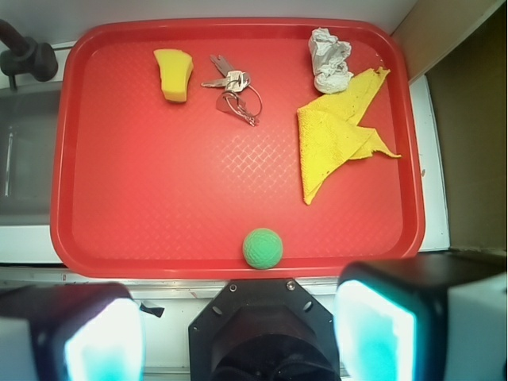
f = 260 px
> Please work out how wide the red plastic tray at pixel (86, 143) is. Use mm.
About 410 millimetres
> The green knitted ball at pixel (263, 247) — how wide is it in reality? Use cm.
About 3.9 centimetres
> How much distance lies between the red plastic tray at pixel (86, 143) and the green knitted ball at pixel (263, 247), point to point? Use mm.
About 233 millimetres
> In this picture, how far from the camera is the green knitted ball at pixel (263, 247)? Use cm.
About 25.4 centimetres
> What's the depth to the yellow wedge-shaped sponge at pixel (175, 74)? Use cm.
About 28.7 centimetres
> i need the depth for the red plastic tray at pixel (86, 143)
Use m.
About 0.297 metres
